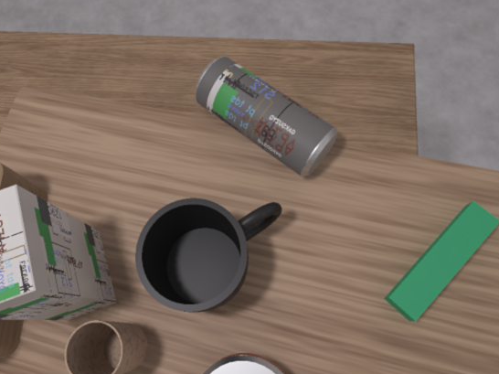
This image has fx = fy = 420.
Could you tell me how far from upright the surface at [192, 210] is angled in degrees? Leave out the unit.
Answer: 1
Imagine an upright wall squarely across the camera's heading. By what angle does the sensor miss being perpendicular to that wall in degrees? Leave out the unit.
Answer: 18
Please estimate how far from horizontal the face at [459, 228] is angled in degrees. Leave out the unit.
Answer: 1
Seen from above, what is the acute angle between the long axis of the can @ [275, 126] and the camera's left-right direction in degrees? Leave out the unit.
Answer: 39
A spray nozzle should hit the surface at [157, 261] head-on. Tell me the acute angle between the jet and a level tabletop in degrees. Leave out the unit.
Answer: 3
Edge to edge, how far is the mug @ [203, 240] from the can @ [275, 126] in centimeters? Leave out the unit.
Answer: 4.0
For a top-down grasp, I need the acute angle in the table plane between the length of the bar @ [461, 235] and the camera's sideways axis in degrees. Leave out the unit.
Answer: 46
